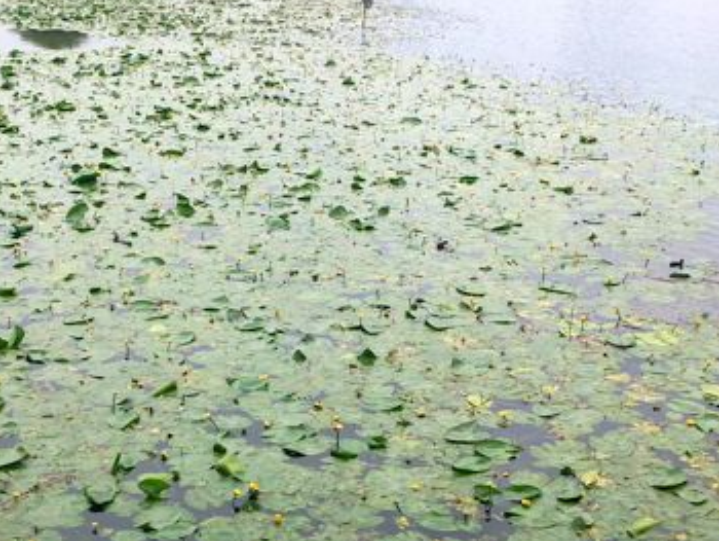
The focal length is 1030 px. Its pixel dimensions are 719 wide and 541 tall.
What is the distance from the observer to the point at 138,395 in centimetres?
778

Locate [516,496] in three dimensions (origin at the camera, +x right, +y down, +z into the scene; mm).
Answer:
(1007, 1450, 6697)

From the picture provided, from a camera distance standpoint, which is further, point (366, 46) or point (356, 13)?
point (356, 13)

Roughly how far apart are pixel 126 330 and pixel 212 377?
1.20 meters

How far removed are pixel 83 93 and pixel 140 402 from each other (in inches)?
480

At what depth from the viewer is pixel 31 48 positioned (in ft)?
79.1

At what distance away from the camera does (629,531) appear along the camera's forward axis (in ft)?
21.0

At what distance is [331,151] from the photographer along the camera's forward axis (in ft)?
50.2

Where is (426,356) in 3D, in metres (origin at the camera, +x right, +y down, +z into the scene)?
(0.55, 0.72, 8.64)

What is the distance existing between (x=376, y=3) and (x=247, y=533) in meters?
33.4

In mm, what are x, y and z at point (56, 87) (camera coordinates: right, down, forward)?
(-5706, -3444, 19121)

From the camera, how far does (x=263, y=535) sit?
245 inches

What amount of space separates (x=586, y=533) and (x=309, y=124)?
37.9 ft

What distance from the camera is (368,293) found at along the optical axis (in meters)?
9.96

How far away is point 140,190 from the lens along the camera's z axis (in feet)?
42.1

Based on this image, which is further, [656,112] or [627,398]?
[656,112]

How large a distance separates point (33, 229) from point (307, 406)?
196 inches

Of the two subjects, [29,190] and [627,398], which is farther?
[29,190]

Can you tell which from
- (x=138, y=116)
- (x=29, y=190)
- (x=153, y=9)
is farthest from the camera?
(x=153, y=9)

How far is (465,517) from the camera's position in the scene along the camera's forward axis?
650cm

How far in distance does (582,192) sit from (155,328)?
6.98m

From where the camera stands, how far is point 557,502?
665 centimetres

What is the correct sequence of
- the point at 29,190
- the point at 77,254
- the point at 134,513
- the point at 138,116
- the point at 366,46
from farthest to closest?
the point at 366,46 → the point at 138,116 → the point at 29,190 → the point at 77,254 → the point at 134,513
